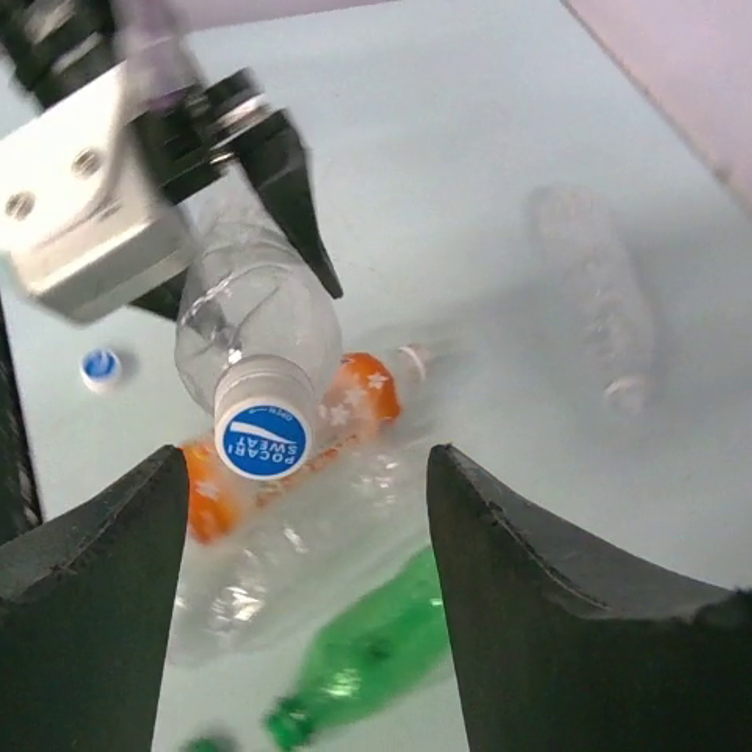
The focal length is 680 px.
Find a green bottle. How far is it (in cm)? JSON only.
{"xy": [383, 643], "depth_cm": 40.1}
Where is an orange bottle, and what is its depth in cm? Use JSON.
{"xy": [364, 400], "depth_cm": 46.2}
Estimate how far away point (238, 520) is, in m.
0.436
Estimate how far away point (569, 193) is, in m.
0.651
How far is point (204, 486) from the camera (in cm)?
42.1
